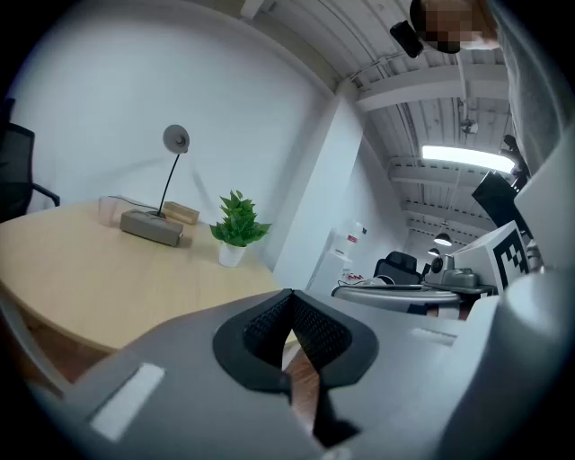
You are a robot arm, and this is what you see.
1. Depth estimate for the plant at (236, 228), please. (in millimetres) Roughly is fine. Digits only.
460
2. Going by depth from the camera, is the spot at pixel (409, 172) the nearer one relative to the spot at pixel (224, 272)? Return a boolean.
False
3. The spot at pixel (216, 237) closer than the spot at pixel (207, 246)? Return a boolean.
True
